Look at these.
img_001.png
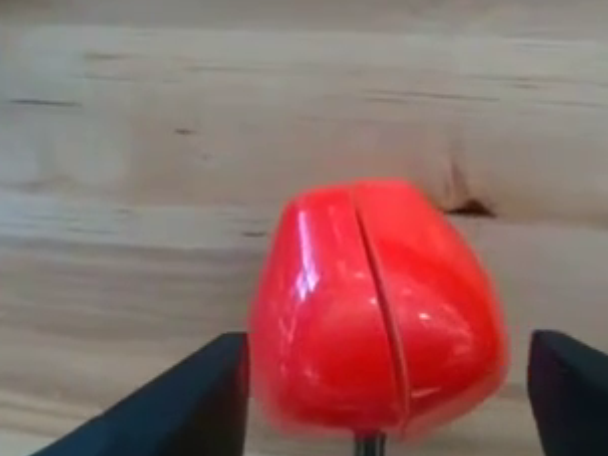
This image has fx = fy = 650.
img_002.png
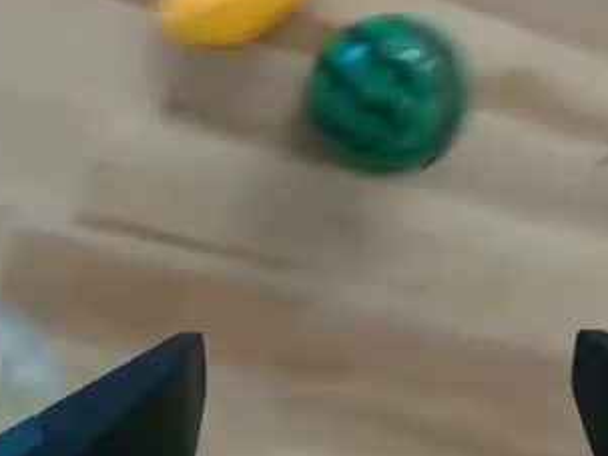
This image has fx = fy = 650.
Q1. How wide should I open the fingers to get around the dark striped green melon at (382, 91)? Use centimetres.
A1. about 6 cm

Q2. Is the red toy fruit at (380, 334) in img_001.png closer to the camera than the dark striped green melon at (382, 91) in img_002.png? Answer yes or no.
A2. yes

